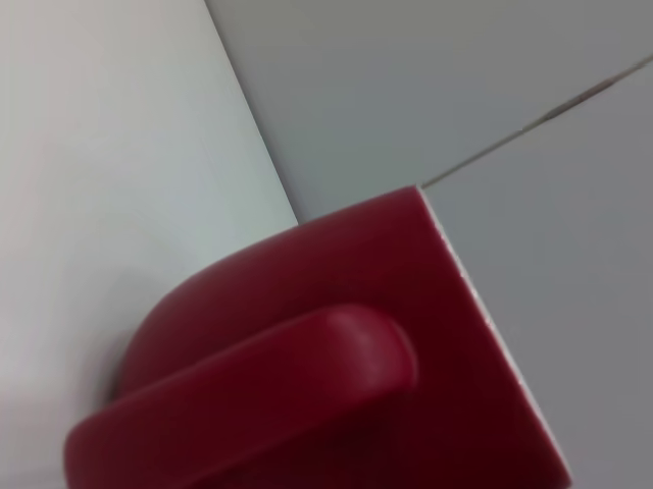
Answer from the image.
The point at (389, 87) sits 43.4cm from the camera.
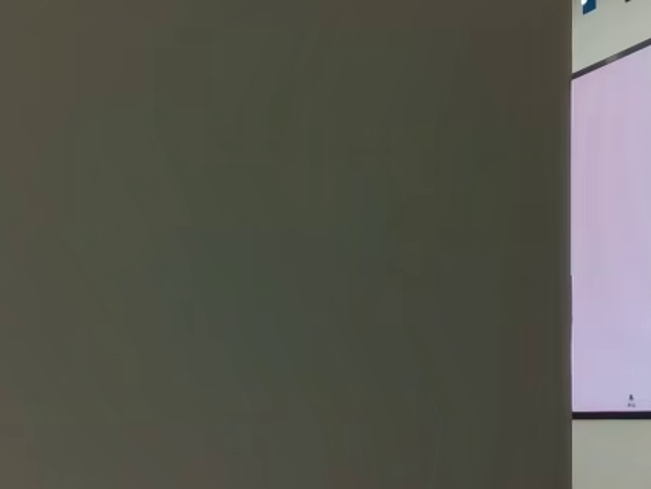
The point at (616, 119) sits 579.8cm from the camera.
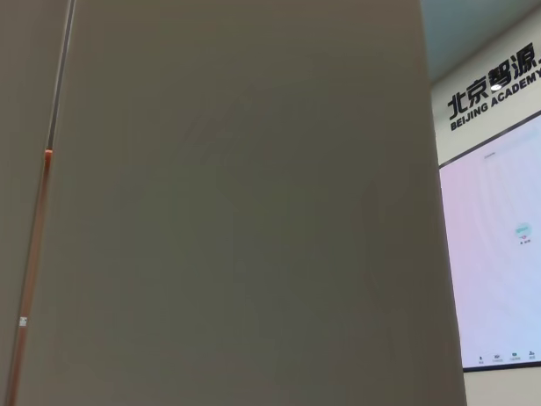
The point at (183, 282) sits 43.5cm from the camera.
